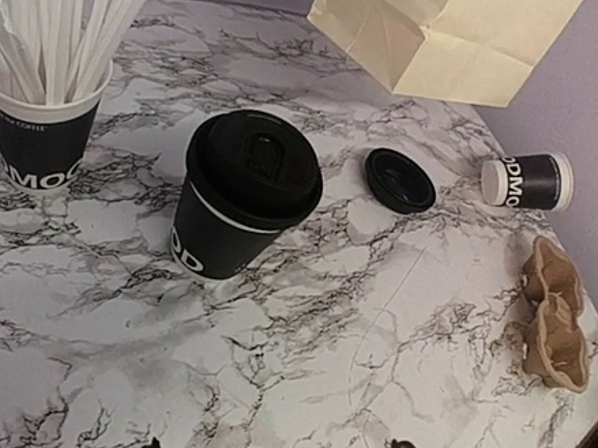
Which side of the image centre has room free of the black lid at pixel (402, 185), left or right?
Left.

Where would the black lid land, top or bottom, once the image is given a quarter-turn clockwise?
Bottom.

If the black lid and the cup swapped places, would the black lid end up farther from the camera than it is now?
No.

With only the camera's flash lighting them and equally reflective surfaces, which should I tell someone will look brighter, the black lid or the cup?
The cup.

